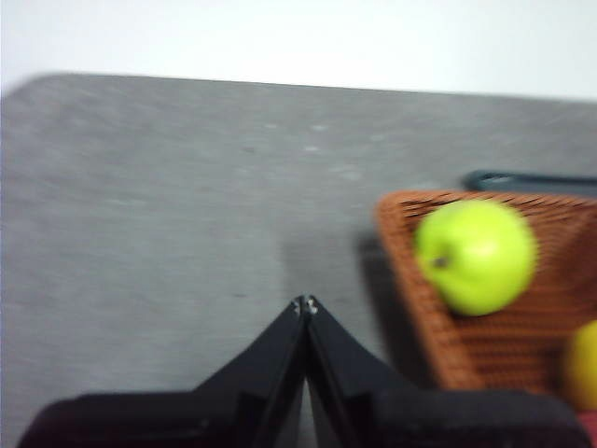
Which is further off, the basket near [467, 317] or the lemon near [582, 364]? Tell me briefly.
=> The basket is more distant.
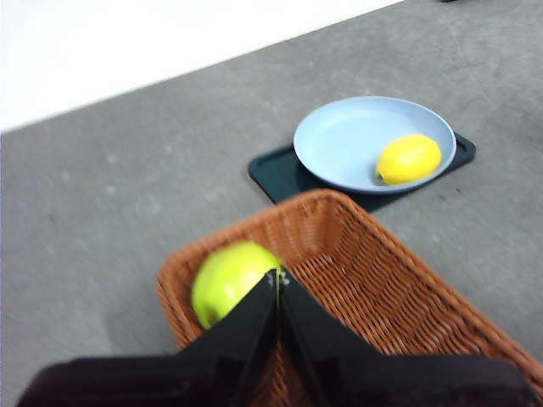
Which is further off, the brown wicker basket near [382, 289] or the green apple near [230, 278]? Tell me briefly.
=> The brown wicker basket is more distant.
